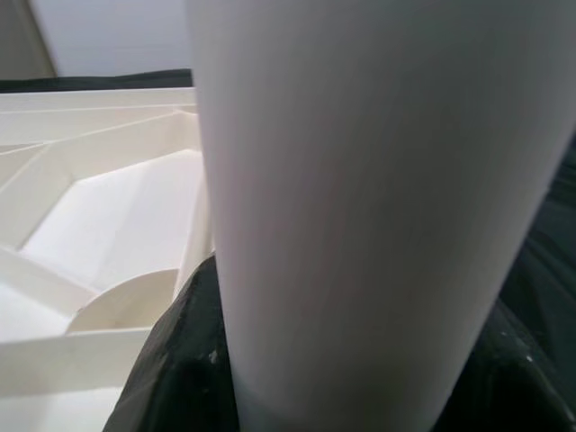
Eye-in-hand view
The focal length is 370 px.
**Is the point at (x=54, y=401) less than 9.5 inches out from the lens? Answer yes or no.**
yes

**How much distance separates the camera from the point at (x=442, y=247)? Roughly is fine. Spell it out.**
two inches

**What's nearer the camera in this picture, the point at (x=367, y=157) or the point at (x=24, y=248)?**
the point at (x=367, y=157)

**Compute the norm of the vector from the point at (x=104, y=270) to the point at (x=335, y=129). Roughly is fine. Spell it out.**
nine inches

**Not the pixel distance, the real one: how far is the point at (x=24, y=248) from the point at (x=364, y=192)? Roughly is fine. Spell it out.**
twelve inches

